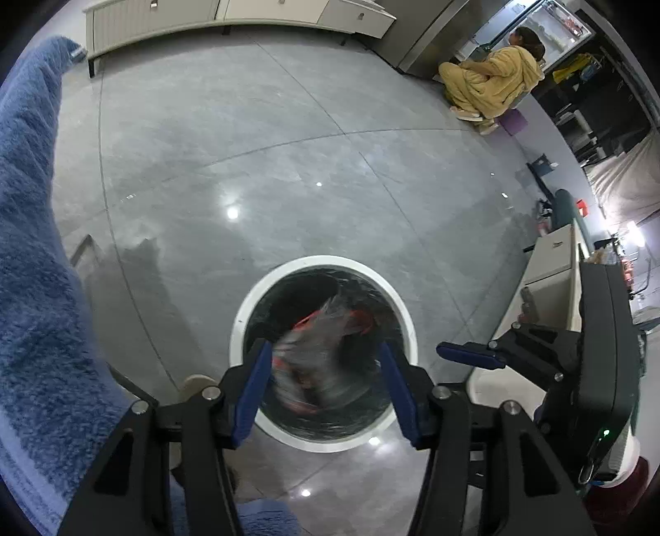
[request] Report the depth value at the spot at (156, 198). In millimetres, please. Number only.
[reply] 474
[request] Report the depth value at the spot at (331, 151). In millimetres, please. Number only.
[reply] 735
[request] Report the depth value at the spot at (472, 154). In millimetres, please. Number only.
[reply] 1241
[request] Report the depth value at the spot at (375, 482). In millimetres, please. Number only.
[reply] 485
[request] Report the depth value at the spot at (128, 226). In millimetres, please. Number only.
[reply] 428
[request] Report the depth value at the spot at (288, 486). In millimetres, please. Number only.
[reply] 411
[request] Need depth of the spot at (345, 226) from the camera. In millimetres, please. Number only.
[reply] 663
